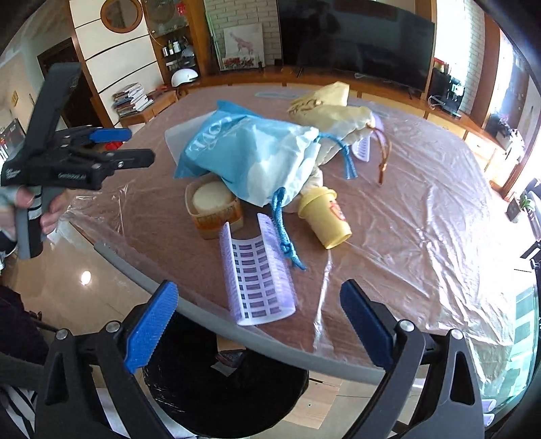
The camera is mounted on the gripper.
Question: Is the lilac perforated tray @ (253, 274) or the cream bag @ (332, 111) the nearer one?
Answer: The lilac perforated tray.

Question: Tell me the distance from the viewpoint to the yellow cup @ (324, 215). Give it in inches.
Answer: ~6.0in.

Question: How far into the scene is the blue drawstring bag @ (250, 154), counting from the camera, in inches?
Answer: ~6.0in.

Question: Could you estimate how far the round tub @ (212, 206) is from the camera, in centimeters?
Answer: ~16.3cm.

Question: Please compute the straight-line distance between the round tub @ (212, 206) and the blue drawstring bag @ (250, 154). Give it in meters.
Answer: ~0.050m.

